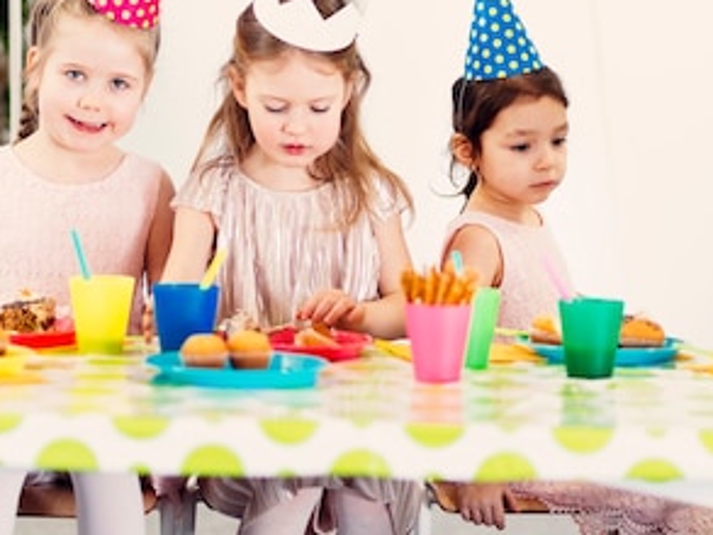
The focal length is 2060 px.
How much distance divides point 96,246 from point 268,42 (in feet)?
1.26

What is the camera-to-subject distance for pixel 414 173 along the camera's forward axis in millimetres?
5378

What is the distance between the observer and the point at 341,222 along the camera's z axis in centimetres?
277

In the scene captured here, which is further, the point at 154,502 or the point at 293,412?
the point at 154,502

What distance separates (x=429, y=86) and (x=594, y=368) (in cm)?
325

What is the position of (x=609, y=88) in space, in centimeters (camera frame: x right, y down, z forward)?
(65, -46, 538)

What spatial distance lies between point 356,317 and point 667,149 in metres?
2.98

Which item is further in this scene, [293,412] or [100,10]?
[100,10]

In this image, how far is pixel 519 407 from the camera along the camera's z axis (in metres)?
1.90

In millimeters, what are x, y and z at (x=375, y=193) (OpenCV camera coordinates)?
(26, -101, 2807)

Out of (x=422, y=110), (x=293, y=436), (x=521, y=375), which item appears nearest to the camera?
(x=293, y=436)

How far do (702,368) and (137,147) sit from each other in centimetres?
320

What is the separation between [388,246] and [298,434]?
3.43ft

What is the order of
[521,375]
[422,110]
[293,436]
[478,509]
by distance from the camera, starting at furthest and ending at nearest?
[422,110], [478,509], [521,375], [293,436]

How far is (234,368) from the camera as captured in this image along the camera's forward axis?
2.01 m

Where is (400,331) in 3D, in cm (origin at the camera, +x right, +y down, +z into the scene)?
(6, 8, 270)

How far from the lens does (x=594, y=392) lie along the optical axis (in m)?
2.02

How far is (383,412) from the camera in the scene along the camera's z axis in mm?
1834

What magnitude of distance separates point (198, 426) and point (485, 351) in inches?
21.3

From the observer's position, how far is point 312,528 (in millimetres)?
2717

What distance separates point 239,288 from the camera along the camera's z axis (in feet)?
9.05

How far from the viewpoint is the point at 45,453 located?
1758 mm

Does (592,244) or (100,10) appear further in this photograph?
(592,244)
